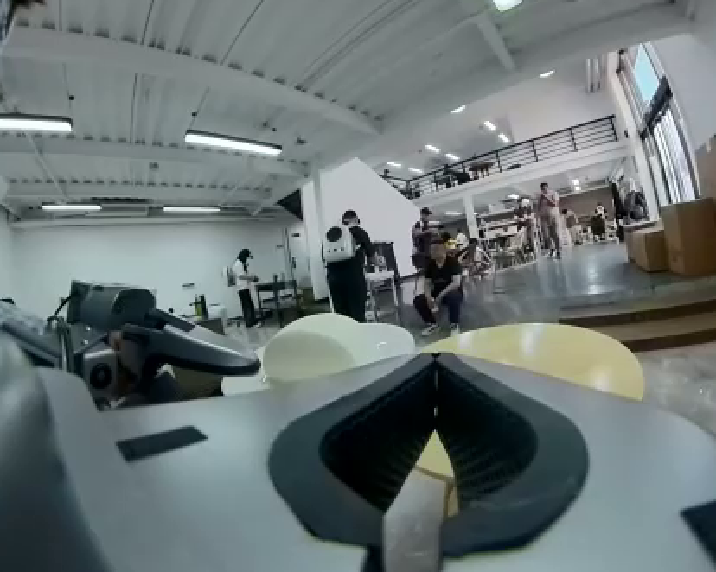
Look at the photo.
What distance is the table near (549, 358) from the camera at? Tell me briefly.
Close to 0.50 metres.

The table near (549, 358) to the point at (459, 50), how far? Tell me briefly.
It comes to 2.64 metres.

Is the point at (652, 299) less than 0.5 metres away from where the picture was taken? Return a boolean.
false

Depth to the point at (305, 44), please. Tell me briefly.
Roughly 1.63 metres from the viewpoint.

